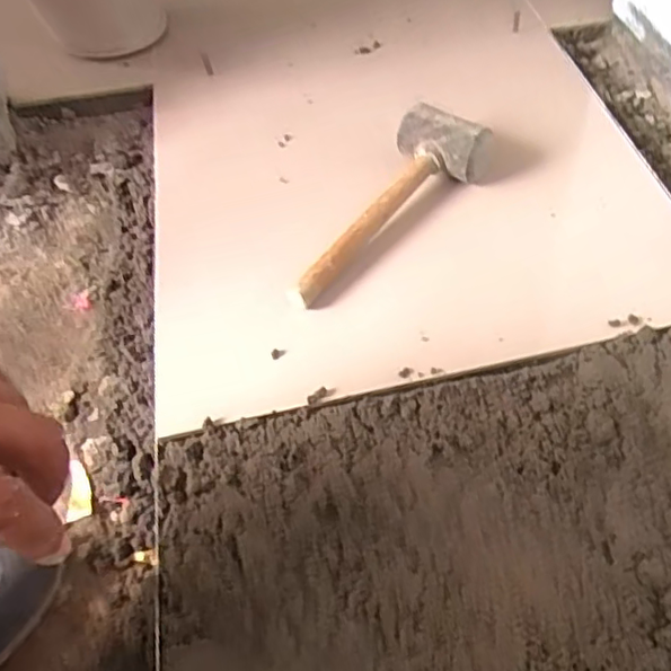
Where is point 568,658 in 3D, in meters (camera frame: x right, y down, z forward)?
(0.174, 0.238, 0.469)

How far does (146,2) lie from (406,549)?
0.78 meters

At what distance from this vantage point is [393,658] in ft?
1.60

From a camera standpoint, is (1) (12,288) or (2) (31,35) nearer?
(1) (12,288)

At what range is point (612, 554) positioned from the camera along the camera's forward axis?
1.672ft

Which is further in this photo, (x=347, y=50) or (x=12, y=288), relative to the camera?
(x=347, y=50)

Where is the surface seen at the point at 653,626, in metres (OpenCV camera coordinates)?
(0.242, 0.221, 0.473)

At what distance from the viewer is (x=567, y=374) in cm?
61.7

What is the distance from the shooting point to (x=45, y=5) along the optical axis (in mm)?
922

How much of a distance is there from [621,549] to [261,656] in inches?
11.50

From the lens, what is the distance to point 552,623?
19.08 inches

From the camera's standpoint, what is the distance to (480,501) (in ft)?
1.80

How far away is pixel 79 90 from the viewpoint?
103.9cm

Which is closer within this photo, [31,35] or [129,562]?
[129,562]

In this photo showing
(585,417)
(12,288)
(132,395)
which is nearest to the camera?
(585,417)

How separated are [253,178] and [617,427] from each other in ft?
1.85

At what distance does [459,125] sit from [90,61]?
1.844 feet

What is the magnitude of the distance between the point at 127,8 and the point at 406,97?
378 millimetres

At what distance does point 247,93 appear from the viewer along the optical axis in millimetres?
965

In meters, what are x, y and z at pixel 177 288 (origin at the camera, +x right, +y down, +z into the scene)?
(-0.196, -0.062, 0.902)

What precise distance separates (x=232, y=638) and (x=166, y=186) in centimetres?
59.0

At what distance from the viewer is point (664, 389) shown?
59.5cm

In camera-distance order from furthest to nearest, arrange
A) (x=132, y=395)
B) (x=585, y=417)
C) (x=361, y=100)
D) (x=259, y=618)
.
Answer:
(x=361, y=100) → (x=132, y=395) → (x=585, y=417) → (x=259, y=618)
